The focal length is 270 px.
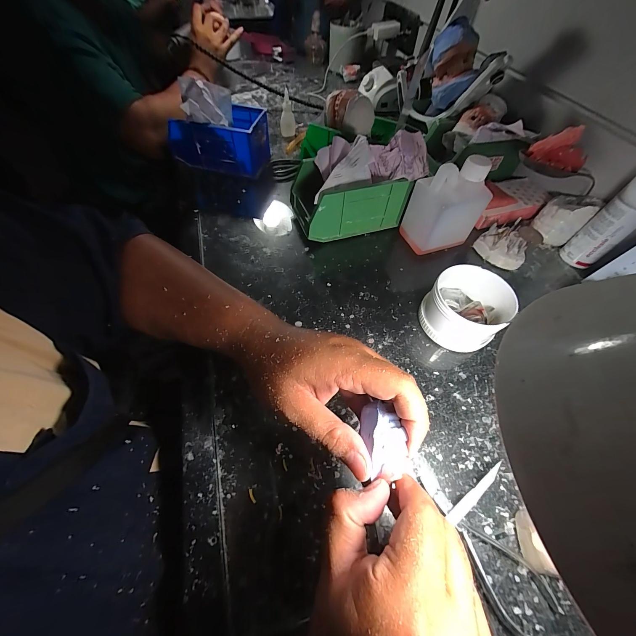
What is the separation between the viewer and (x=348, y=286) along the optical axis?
394 millimetres

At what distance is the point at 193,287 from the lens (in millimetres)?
277

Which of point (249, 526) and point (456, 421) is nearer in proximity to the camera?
point (249, 526)

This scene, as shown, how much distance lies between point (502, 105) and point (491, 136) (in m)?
0.061

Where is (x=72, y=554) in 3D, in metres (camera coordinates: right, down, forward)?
(-0.174, 0.167, 0.192)

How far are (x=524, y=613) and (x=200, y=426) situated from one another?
1.056ft

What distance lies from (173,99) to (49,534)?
2.432ft

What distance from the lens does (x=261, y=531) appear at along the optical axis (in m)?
0.241

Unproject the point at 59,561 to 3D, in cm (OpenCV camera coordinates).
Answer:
(-17.6, 16.6, 18.5)

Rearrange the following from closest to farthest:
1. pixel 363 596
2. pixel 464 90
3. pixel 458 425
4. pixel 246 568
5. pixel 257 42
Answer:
pixel 363 596, pixel 246 568, pixel 458 425, pixel 464 90, pixel 257 42

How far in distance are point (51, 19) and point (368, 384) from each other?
0.851 meters

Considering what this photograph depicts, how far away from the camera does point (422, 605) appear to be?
11.8 cm

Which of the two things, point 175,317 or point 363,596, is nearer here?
point 363,596

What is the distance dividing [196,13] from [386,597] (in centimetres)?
106.2

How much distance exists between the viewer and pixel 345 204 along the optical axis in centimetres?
40.2

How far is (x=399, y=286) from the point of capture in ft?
1.307

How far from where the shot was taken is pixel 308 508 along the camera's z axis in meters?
0.250

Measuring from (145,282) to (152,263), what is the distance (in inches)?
0.88

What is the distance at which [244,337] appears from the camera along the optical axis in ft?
0.761

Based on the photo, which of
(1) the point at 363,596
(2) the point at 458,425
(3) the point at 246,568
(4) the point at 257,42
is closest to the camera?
(1) the point at 363,596

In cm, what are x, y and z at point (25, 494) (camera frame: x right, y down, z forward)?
(-19.1, 11.5, 17.7)

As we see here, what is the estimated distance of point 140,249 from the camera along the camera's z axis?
29.7 centimetres
